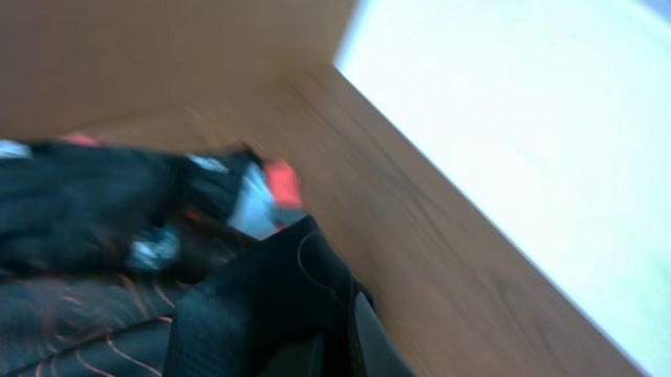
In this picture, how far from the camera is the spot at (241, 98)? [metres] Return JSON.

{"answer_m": 0.592}

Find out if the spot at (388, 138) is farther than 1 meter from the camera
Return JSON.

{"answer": false}

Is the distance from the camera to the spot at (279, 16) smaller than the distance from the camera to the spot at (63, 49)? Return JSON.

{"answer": false}

